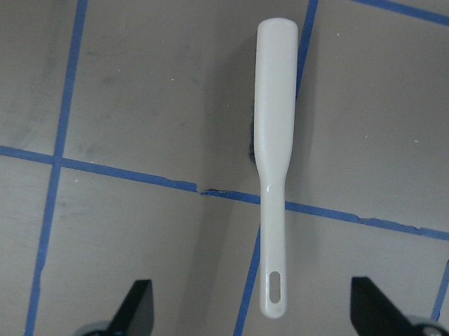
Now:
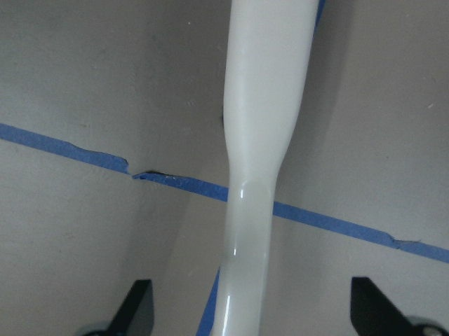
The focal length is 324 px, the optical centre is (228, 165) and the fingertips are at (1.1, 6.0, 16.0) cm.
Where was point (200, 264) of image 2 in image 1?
[243, 245]
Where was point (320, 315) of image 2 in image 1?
[320, 273]
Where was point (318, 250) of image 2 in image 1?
[313, 229]
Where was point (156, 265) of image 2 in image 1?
[215, 249]
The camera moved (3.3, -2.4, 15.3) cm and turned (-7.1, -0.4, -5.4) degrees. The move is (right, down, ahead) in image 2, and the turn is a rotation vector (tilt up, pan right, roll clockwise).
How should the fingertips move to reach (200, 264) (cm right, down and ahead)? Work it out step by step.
Same point in image 1: (243, 245)
Lens distortion: small
Without the rotation = (243, 245) rotated by (7.1, 0.4, 5.4) degrees = (239, 205)
Shift in y = 205 - 264 = -59 px
Pixels from centre = 205 - 165 = 40 px
Depth = (focal length * move down - pixels from centre * move ahead) / shift = (324 * (-2.4) - 40 * 15.3) / (-59) = (-777.6 - 612) / (-59) = -1389.6 / (-59) = 23.6 cm
Right of the camera = (x - centre x) * depth / focal length = (200 - 228) * 23.6 / 324 = -2.0 cm
Down from the camera = (y - centre y) * depth / focal length = (264 - 165) * 23.6 / 324 = 7.2 cm
Offset = (right, down, depth) - fingertips = (-2.0, 7.2, 23.6) - (1.1, 6.0, 16.0) = (-3.1, 1.2, 7.6) cm
Would the fingertips close on that exact spot? no
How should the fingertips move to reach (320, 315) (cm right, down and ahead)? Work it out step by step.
Same point in image 1: (320, 273)
Lens distortion: small
Without the rotation = (320, 273) rotated by (7.1, 0.4, 5.4) degrees = (311, 238)
Shift in y = 238 - 315 = -77 px
Pixels from centre = 238 - 165 = 73 px
Depth = (focal length * move down - pixels from centre * move ahead) / shift = (324 * (-2.4) - 73 * 15.3) / (-77) = (-777.6 - 1116.9) / (-77) = -1894.5 / (-77) = 24.6 cm
Right of the camera = (x - centre x) * depth / focal length = (320 - 228) * 24.6 / 324 = 7.0 cm
Down from the camera = (y - centre y) * depth / focal length = (315 - 165) * 24.6 / 324 = 11.4 cm
Offset = (right, down, depth) - fingertips = (7.0, 11.4, 24.6) - (1.1, 6.0, 16.0) = (5.9, 5.4, 8.6) cm
Would the fingertips close on that exact spot? no
